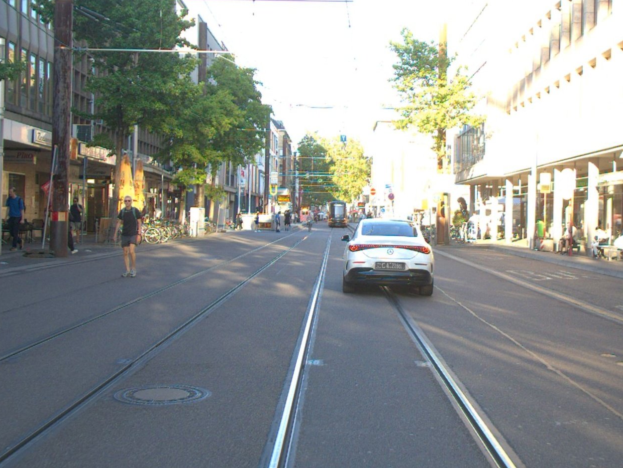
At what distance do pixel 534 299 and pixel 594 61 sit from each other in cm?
1814

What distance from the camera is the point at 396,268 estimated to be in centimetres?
1494

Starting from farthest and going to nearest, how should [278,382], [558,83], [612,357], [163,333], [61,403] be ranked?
1. [558,83]
2. [163,333]
3. [612,357]
4. [278,382]
5. [61,403]

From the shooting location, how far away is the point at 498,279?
834 inches

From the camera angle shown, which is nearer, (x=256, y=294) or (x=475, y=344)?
(x=475, y=344)

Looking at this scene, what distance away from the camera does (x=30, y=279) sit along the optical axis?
17.1 m

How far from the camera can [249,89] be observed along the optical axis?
55.7m

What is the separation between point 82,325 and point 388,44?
35.7 meters

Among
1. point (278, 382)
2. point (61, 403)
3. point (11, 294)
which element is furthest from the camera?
point (11, 294)

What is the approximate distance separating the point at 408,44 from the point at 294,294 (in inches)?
1264

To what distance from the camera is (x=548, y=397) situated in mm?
6937

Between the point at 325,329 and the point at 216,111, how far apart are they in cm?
3426

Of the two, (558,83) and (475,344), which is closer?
(475,344)

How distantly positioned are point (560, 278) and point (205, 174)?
3049 centimetres

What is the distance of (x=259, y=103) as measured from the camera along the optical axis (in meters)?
58.9

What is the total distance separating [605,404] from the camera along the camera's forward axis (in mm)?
6753

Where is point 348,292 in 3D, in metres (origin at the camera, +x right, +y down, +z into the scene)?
(0.73, 1.09, 15.75)

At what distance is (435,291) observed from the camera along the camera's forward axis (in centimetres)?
1669

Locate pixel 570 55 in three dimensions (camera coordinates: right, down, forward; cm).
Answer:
(1124, -740, 3415)

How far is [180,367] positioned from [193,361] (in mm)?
387

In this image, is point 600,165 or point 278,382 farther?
point 600,165

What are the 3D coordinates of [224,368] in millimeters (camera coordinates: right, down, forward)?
(-861, 1274, 8101)

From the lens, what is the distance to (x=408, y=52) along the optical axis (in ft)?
147
